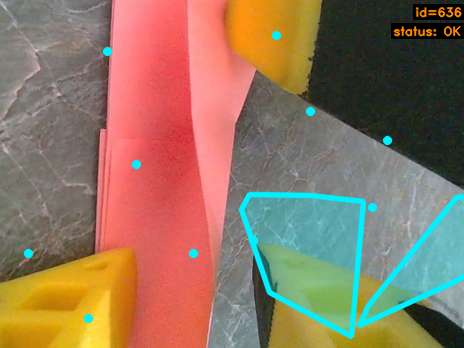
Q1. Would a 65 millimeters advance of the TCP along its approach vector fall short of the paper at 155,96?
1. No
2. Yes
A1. 1.

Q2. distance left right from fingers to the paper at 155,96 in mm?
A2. Left by 11 millimeters.

